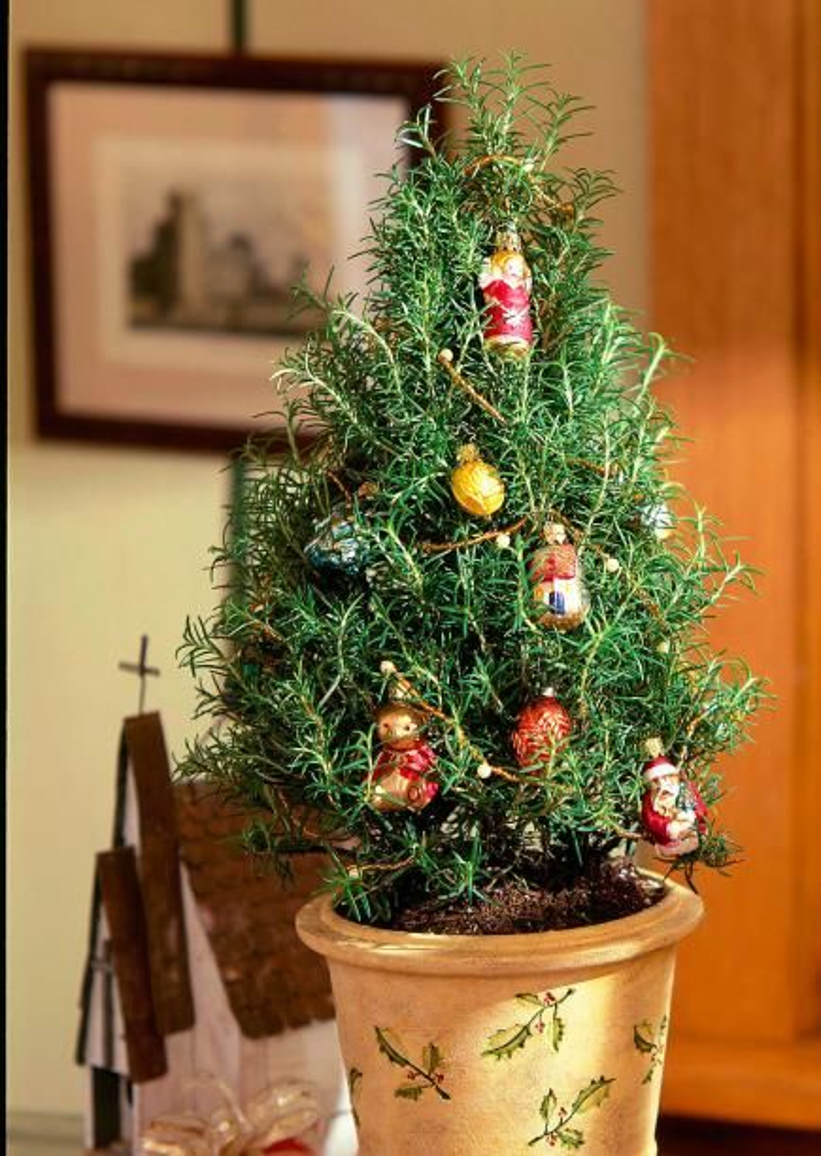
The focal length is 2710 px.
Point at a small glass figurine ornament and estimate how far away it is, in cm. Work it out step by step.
Position in the image: (506, 297)
Edge pixels: (506, 227), (510, 356)
Apparent size = √((510 - 506)² + (356 - 227)²) = 129 px
True size ≈ 5.8 cm
Distance = focal length × true size / apparent size = 2710 × 5.8 / 129 = 121.8 cm
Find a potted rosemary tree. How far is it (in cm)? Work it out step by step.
Position in the image: (478, 658)
Edge pixels: (463, 68), (501, 1149)
Apparent size = √((501 - 463)² + (1149 - 68)²) = 1082 px
True size ≈ 48.7 cm
Distance = focal length × true size / apparent size = 2710 × 48.7 / 1082 = 122.0 cm
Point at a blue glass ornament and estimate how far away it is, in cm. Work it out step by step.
Position in the image: (336, 544)
Edge pixels: (331, 510), (344, 573)
Apparent size = √((344 - 331)² + (573 - 510)²) = 64 px
True size ≈ 2.9 cm
Distance = focal length × true size / apparent size = 2710 × 2.9 / 64 = 122.8 cm
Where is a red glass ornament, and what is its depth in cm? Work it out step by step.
Position in the image: (540, 730)
Edge pixels: (523, 765), (555, 697)
Apparent size = √((555 - 523)² + (765 - 697)²) = 75 px
True size ≈ 3.3 cm
Distance = focal length × true size / apparent size = 2710 × 3.3 / 75 = 119.2 cm
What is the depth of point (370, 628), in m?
1.21
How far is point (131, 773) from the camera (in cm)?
149.4
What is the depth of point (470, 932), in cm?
120.9
